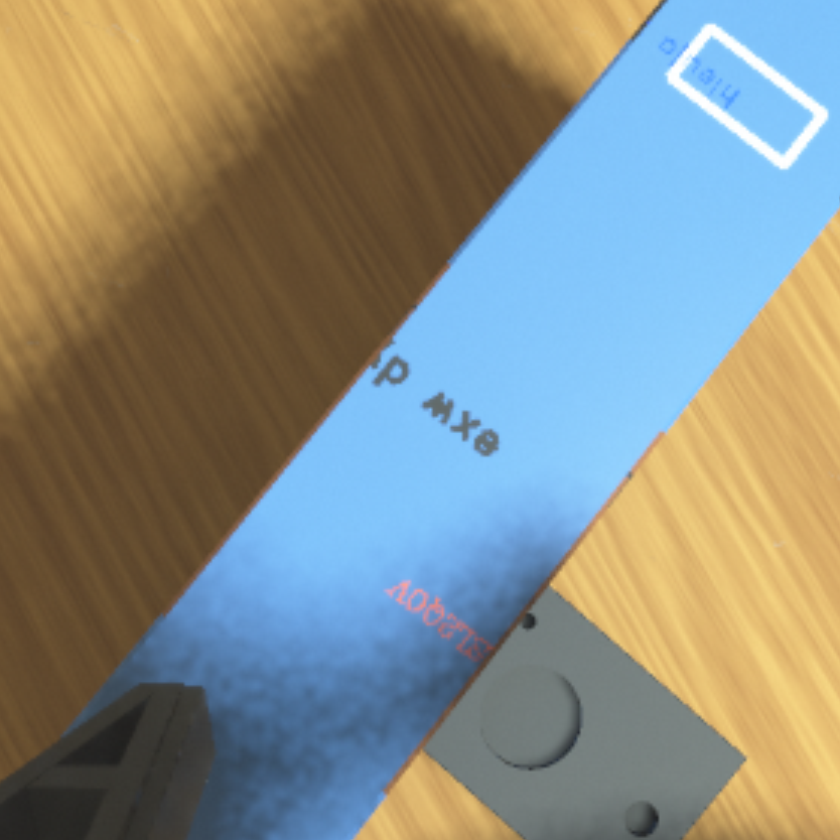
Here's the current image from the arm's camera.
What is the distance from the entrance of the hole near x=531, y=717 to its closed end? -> Around 0.5 cm
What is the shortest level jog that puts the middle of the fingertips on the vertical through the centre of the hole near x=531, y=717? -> Around 3.2 cm
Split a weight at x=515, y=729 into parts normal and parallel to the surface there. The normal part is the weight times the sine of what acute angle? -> Around 90 deg
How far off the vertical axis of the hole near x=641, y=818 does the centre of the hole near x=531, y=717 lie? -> Around 3.9 cm
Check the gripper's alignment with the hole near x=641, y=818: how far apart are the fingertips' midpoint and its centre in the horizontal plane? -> Around 6.8 cm
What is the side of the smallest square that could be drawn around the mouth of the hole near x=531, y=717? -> Around 2.7 cm
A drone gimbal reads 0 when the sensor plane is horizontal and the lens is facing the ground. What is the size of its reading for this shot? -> Around 6 deg
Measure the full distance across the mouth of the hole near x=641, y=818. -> Around 0.9 cm
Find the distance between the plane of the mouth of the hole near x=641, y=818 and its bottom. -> Around 0.6 cm
